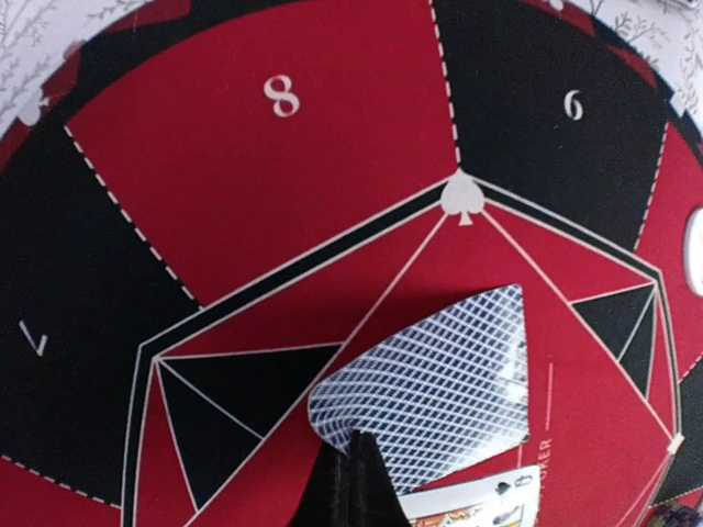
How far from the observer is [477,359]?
10.9 centimetres

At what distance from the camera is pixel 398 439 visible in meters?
0.10

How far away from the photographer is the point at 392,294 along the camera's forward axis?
11.2 cm

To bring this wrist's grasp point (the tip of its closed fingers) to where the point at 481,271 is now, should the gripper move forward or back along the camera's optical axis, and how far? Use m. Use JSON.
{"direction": "forward", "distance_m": 0.022}

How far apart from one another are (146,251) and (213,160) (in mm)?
34

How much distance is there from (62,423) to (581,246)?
0.20m

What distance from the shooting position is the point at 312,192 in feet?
0.35

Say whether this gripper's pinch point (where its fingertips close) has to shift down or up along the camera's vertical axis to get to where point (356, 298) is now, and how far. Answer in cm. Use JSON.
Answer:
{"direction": "up", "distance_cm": 4.0}

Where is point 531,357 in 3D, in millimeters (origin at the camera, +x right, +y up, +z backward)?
(66, -35, -120)

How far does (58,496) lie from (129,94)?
152 millimetres

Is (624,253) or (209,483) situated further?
(624,253)

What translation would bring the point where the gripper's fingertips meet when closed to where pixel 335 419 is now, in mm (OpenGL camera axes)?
(-4, 6, -6)

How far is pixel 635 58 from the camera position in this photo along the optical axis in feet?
0.42

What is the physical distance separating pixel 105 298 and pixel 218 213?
0.04m

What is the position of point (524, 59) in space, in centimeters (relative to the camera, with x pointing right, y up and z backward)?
(6.7, 7.5, -11.7)

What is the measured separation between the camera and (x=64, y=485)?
0.10m

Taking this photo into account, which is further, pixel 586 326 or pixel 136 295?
pixel 586 326

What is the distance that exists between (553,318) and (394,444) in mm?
72

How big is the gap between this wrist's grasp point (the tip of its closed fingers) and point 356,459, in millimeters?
18

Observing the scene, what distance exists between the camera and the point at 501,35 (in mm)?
116

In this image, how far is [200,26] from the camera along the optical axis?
100 mm

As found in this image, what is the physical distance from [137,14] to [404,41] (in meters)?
0.09

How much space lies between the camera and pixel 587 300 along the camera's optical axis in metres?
0.12

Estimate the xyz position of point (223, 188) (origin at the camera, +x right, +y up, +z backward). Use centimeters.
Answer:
(-3.6, 2.0, -10.3)

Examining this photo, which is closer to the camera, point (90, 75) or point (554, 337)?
point (90, 75)
